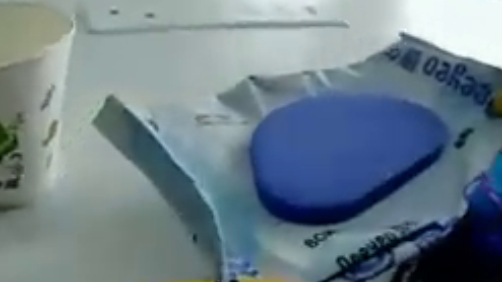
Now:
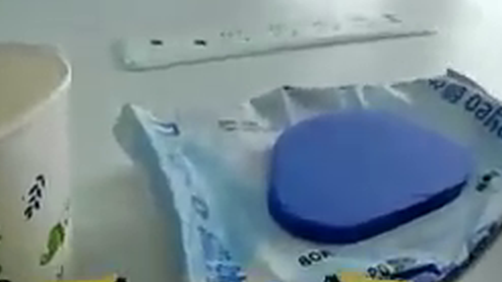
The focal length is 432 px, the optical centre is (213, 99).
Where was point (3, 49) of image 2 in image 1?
[26, 7]
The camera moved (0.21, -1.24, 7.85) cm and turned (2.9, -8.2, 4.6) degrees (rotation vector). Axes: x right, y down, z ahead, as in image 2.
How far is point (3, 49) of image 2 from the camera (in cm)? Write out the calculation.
Same point in image 1: (26, 7)
Lens distortion: too large to triangulate
Estimated depth ≈ 12.5 cm
